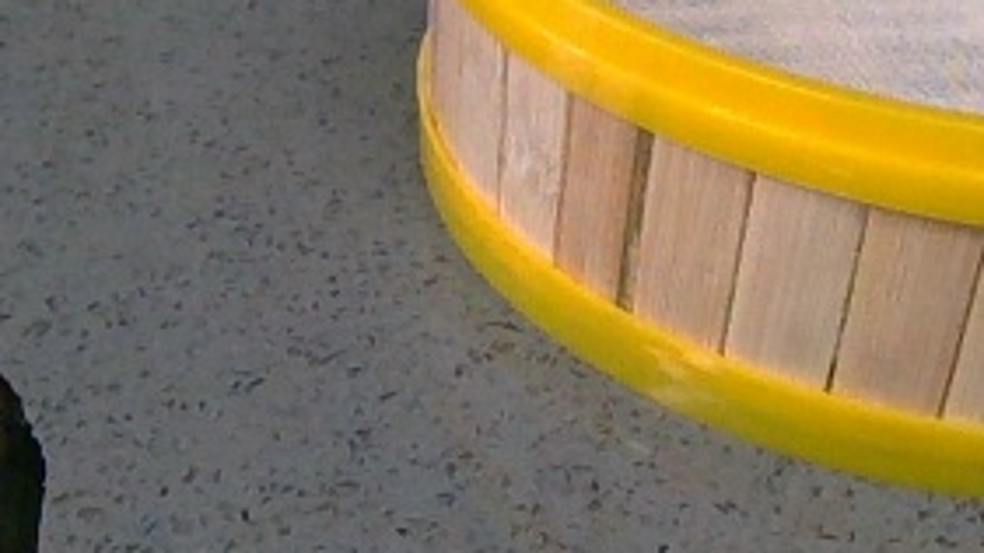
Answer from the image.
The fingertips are 88 millimeters off the table.
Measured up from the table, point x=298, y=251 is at 0 millimeters.
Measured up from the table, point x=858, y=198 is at 51 millimeters.
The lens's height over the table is 159 millimeters.
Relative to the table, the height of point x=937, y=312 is 34 millimeters.
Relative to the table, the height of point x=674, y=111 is 56 millimeters.
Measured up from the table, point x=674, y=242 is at 32 millimeters.
